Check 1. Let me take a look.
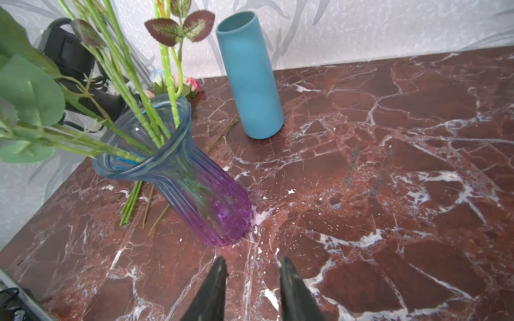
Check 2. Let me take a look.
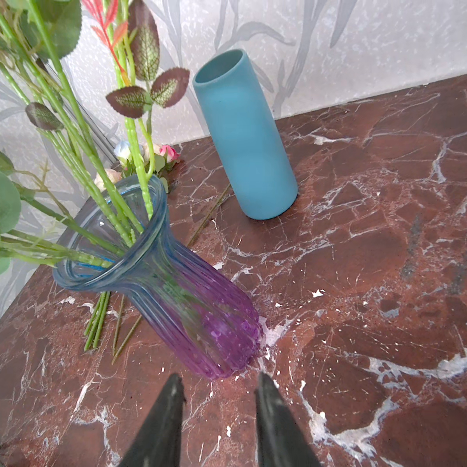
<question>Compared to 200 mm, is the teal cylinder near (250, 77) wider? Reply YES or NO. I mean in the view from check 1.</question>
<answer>NO</answer>
